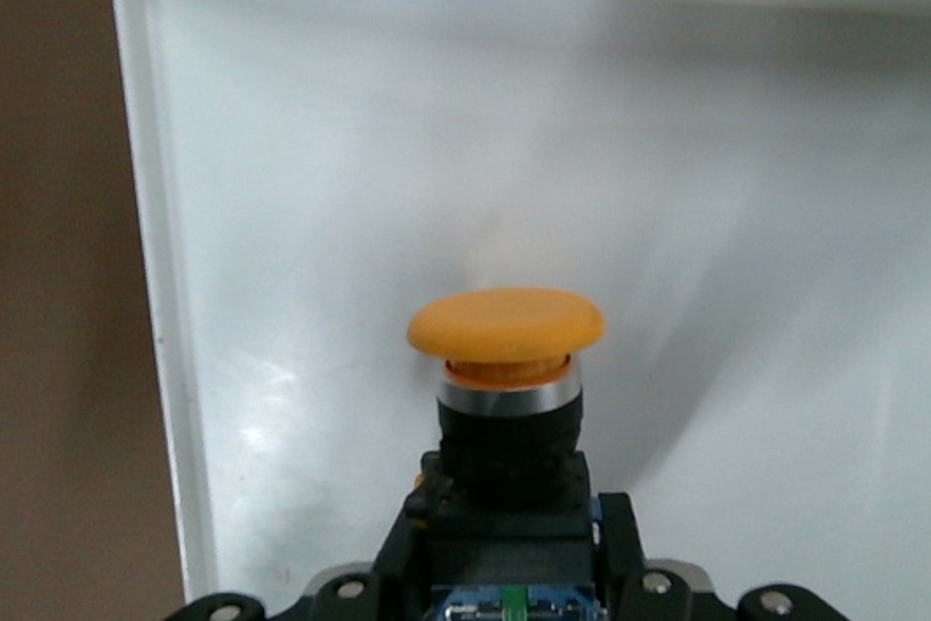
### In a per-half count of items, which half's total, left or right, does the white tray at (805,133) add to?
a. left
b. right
b

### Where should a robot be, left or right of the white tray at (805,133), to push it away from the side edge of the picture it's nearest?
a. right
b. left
a

